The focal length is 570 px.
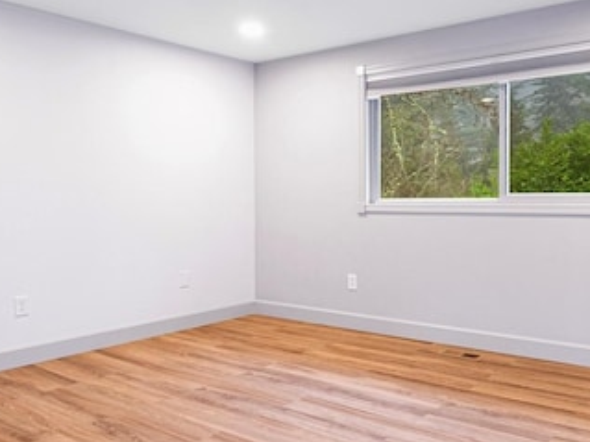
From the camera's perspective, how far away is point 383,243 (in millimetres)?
4415

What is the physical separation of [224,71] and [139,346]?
7.82 feet

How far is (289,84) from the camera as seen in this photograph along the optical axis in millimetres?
5002

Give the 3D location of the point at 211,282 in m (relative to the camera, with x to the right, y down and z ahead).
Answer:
(-0.68, 0.51, 5.00)

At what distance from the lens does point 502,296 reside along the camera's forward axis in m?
3.77

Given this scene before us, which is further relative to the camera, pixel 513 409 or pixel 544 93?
pixel 544 93

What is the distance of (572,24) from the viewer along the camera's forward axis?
3398mm

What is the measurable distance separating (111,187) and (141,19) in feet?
3.96

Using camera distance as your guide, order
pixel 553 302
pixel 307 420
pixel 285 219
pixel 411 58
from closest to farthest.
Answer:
pixel 307 420 < pixel 553 302 < pixel 411 58 < pixel 285 219

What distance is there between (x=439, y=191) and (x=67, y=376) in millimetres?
2767

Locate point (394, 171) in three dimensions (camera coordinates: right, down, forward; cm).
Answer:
(81, -40, 454)

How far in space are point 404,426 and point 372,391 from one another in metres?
0.51

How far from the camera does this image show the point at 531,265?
3.62 meters

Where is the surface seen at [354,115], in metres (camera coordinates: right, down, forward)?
(0.49, -0.85, 4.56)

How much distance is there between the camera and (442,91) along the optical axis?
13.8 ft

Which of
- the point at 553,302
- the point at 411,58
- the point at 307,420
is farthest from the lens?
the point at 411,58

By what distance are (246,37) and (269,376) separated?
250 cm

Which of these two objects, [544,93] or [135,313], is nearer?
[544,93]

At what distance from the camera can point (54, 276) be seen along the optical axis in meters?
4.02

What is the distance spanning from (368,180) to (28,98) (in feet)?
7.98

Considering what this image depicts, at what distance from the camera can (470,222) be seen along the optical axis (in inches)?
155

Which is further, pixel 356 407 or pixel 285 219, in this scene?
pixel 285 219

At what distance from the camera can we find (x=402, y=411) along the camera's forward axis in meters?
2.82
